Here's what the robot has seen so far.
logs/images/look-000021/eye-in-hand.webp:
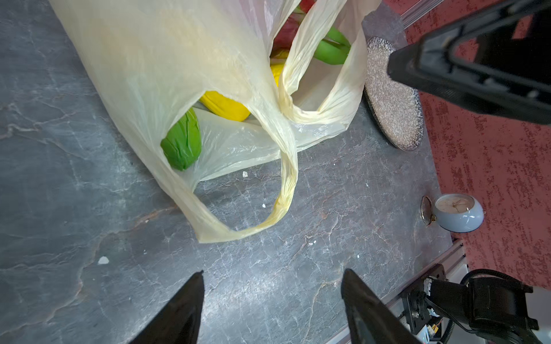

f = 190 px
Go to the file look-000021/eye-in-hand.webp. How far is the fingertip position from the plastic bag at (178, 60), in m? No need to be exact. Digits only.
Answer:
0.14
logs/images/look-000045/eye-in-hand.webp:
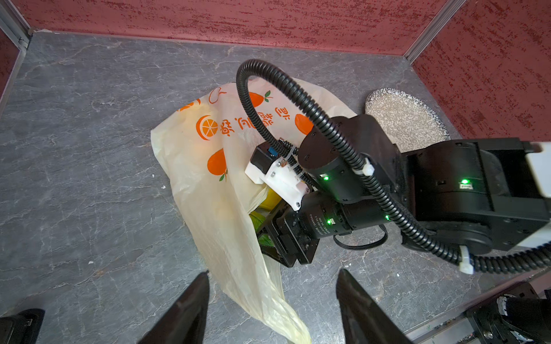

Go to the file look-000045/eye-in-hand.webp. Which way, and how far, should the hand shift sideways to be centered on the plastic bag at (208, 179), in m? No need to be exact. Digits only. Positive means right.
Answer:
-0.09
